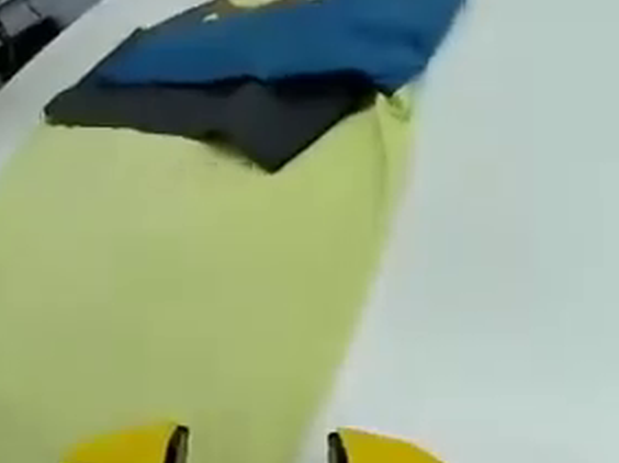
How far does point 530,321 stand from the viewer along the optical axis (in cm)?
14.7

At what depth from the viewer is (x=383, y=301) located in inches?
6.76

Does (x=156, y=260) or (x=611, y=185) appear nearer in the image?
(x=611, y=185)

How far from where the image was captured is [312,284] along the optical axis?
0.185m

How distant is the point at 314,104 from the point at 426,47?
81 mm

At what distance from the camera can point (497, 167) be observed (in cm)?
19.5

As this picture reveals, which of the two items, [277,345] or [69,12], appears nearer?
[277,345]

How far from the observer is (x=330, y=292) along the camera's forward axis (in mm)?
179

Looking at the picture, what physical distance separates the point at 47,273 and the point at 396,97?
223 mm

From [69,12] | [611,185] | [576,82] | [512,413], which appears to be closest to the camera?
[512,413]

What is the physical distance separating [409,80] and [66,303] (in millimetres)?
226

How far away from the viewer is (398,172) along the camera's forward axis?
20.8cm

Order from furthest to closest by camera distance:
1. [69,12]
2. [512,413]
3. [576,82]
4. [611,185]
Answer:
[69,12] > [576,82] > [611,185] > [512,413]

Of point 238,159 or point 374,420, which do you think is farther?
point 238,159

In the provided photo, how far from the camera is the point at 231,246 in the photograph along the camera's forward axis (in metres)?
0.212

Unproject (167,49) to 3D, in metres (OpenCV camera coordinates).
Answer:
(-0.124, -0.165, 0.380)

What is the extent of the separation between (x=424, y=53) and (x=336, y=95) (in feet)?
0.205

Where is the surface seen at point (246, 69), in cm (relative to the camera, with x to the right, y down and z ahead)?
(-4.2, -11.4, 30.8)

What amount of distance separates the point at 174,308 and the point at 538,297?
151 mm

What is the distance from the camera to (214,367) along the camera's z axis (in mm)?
173

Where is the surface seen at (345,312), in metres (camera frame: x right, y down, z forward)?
(0.014, 0.030, 0.173)

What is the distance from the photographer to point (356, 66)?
0.844 ft

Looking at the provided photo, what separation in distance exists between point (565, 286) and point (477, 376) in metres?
0.047
